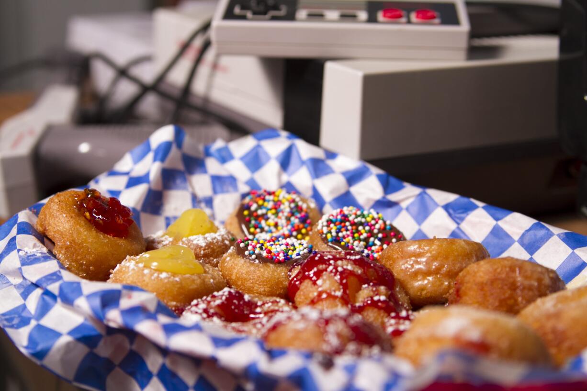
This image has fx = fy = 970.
Q: what length is the mini doughnut at (470, 336)
In cm, please.
A: It comes to about 4.3 cm.
Q: The rainbow sprinkle topping at (358, 230), length end to end (cm)?
A: Roughly 3.6 cm.
Q: Measure the chocolate glazed doughnut at (273, 216) for me, longest side. In cm, please.
A: Around 4.1 cm, longest side.
Q: Quick one: depth of the yellow lemon curd topping at (172, 260) (cm)?
A: It's roughly 36.8 cm from the lens.
